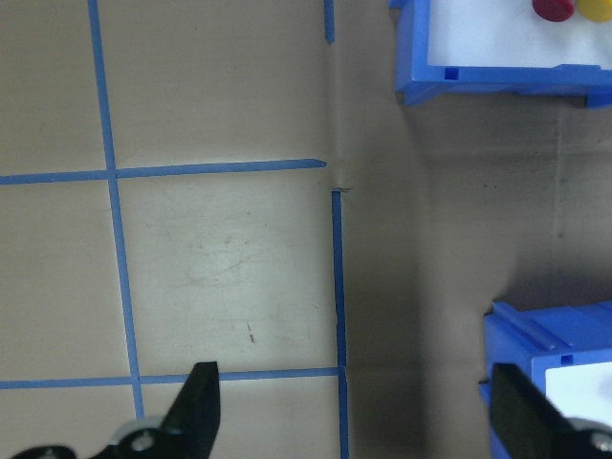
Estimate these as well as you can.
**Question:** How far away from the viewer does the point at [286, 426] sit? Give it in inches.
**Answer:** 20.4 inches

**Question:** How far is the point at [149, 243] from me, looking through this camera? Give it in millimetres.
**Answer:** 487 millimetres

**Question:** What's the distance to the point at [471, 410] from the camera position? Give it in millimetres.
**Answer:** 513 millimetres

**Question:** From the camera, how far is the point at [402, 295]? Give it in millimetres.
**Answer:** 493 millimetres

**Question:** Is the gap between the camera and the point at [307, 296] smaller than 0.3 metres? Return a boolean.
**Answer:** False

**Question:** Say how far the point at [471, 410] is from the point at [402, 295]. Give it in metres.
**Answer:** 0.162 metres

